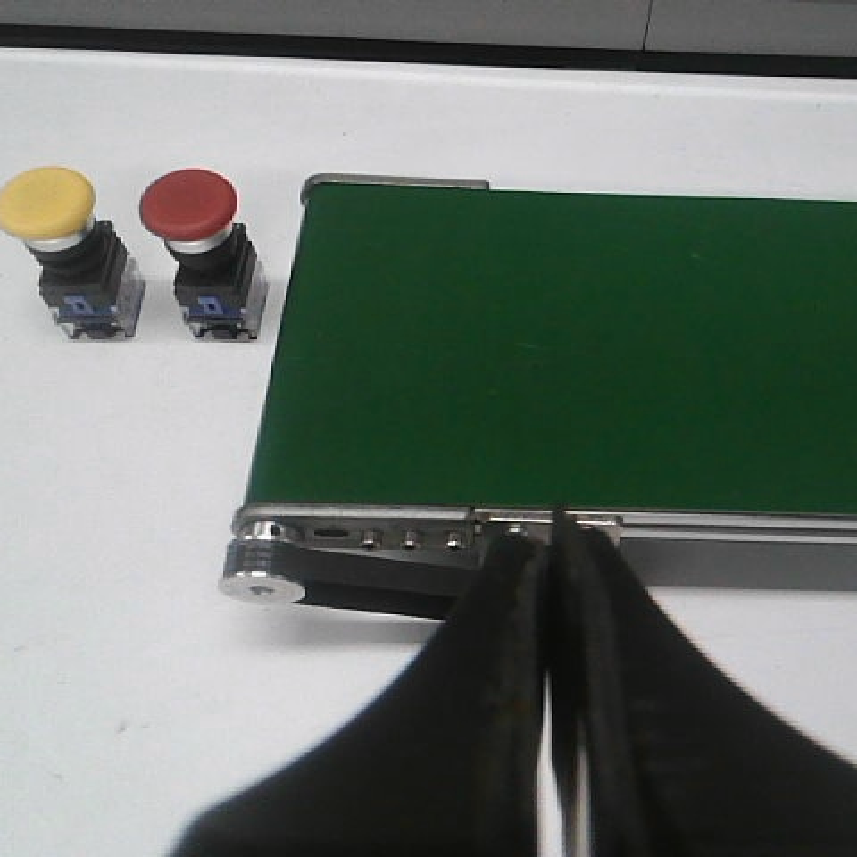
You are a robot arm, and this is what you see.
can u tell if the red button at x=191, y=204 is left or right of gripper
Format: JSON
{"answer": "left"}
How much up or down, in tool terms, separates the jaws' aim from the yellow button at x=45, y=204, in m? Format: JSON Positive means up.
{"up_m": 0.018}
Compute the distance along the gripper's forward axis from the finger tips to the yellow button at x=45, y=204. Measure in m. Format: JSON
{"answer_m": 0.266}
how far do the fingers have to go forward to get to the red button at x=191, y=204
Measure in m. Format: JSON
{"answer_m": 0.269}
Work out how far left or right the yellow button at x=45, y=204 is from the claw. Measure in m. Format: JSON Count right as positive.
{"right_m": -0.196}
